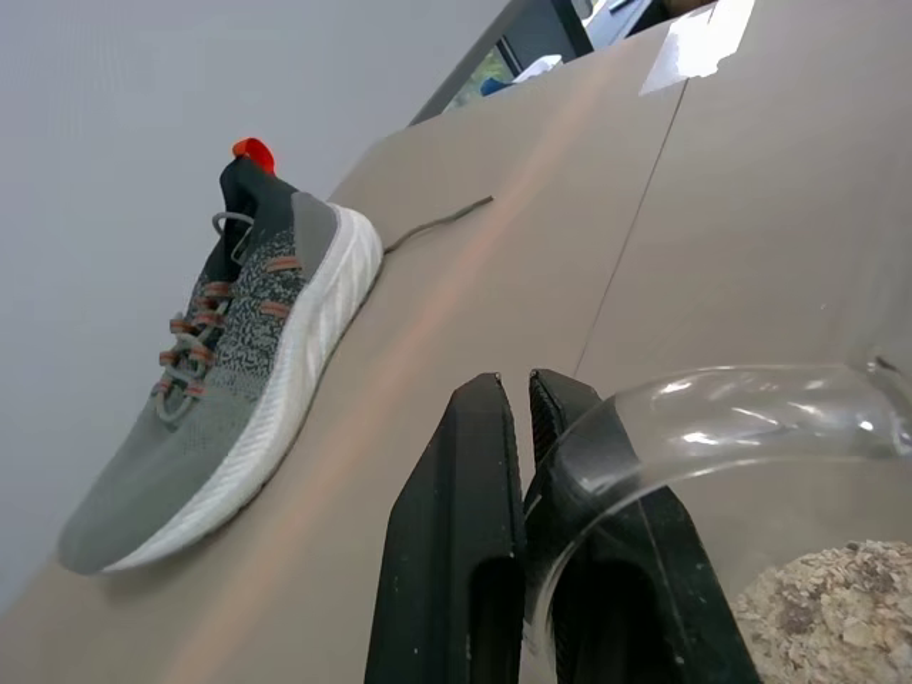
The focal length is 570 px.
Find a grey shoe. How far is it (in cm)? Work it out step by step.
Pixel: (292, 264)
Opposite edges: (149, 561), (312, 196)
Apparent size = √((312 − 149)² + (561 − 196)²) = 400 px
Physical size ≈ 23.1 cm
Depth = focal length × physical size ÷ apparent size = 570 × 23.1 ÷ 400 = 32.9 cm
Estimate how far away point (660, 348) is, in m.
0.213
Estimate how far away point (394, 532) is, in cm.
6.6
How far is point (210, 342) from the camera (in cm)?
32.0
